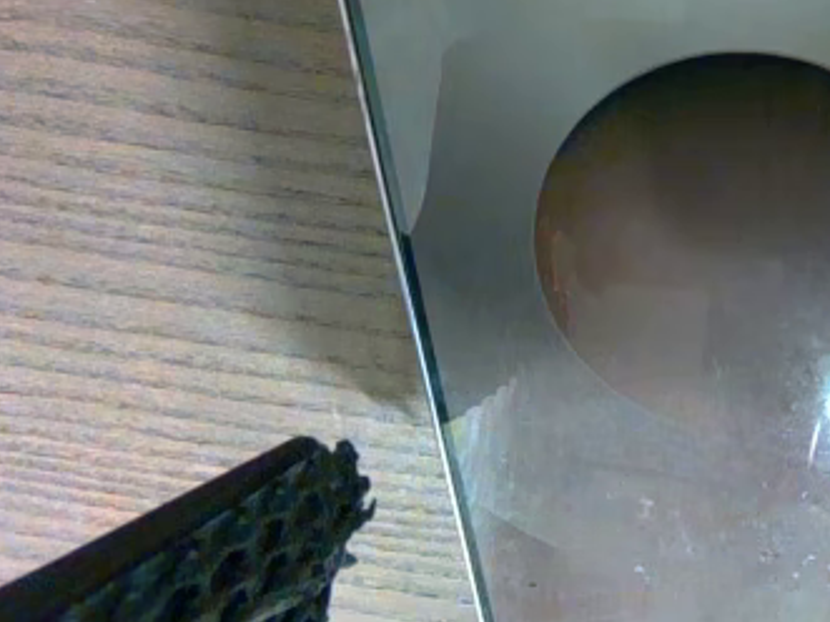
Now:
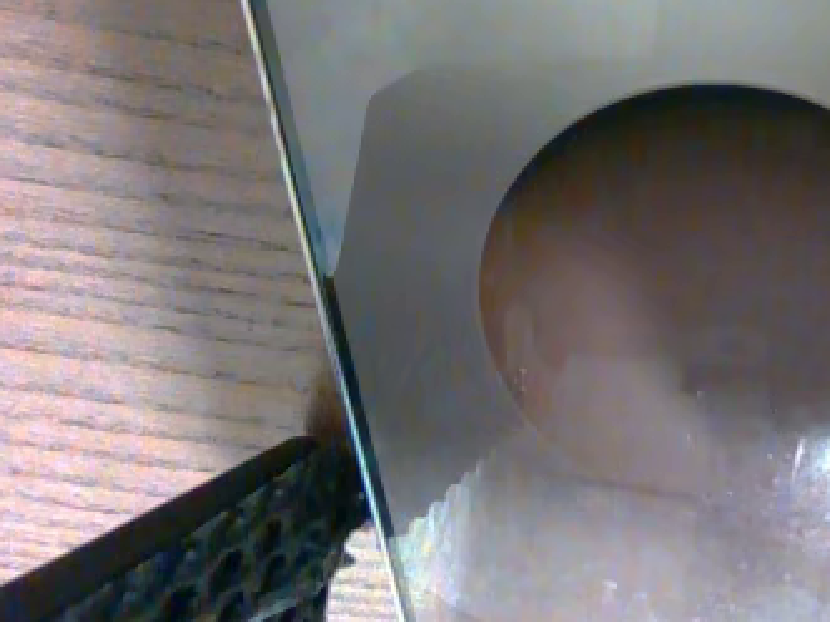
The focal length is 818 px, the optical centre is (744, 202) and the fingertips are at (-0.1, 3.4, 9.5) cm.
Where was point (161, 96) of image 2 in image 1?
[257, 70]
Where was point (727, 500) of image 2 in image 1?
[751, 423]
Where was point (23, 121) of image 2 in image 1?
[139, 93]
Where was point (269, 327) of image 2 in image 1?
[346, 274]
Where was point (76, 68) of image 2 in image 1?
[184, 46]
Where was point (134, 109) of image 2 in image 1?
[234, 81]
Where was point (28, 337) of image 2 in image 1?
[137, 284]
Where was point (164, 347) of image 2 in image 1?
[254, 293]
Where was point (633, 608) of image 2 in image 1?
[666, 523]
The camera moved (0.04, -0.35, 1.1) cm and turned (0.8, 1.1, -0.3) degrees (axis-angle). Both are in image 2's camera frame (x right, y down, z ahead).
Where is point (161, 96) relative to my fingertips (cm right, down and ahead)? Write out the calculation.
Same point in image 1: (257, 70)
Lens distortion: small
Corrected for the turn = (257, 70) rotated by (-0.8, -1.1, 0.3) degrees = (237, 78)
Disparity in x = 237 − 161 = 76 px
Pixels from centre = 237 − 744 = -507 px
Depth = (focal length × move right − pixels from centre × move ahead) / disparity = (818 × 0.04 − (-507) × 1.1) / 76 = (32.72 − (-557.7)) / 76 = 590.42 / 76 = 7.8 cm
Right of the camera = (x − centre x) × depth / focal length = (161 − 744) × 7.8 / 818 = -5.6 cm
Down from the camera = (y − centre y) × depth / focal length = (96 − 202) × 7.8 / 818 = -1.0 cm
Offset = (right, down, depth) − fingertips = (-5.6, -1.0, 7.8) − (-0.1, 3.4, 9.5) = (-5.5, -4.4, -1.7) cm
Between the fingers? no
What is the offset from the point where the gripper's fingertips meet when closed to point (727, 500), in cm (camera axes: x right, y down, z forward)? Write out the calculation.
Same point in image 1: (751, 423)
Lens distortion: small
Corrected for the turn = (751, 423) rotated by (-0.8, -1.1, 0.3) degrees = (734, 435)
Disparity in y = 435 − 500 = -65 px
Pixels from centre = 435 − 202 = 233 px
Depth = (focal length × move down − pixels from centre × move ahead) / disparity = (818 × (-0.35) − 233 × 1.1) / (-65) = (-286.3 − 256.3) / (-65) = -542.6 / (-65) = 8.3 cm
Right of the camera = (x − centre x) × depth / focal length = (727 − 744) × 8.3 / 818 = -0.2 cm
Down from the camera = (y − centre y) × depth / focal length = (500 − 202) × 8.3 / 818 = 3.0 cm
Offset = (right, down, depth) − fingertips = (-0.2, 3.0, 8.3) − (-0.1, 3.4, 9.5) = (-0.1, -0.4, -1.2) cm
Between the fingers? yes
